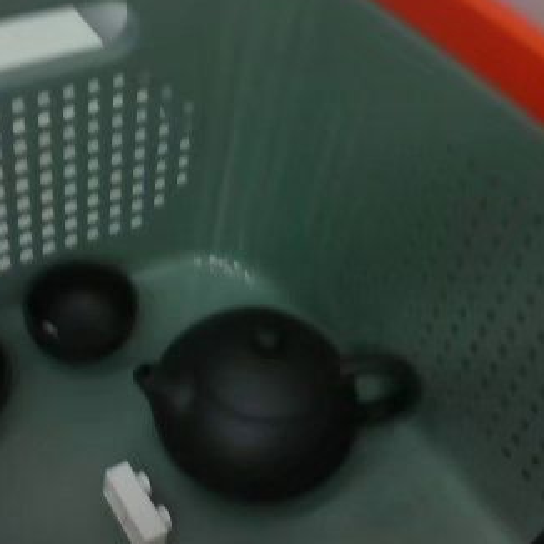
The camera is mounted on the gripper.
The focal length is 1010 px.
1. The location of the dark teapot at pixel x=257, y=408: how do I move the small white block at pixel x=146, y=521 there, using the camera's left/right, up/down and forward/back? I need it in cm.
right 4.2 cm, up 4.0 cm and forward 0.9 cm
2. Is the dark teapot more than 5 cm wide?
yes
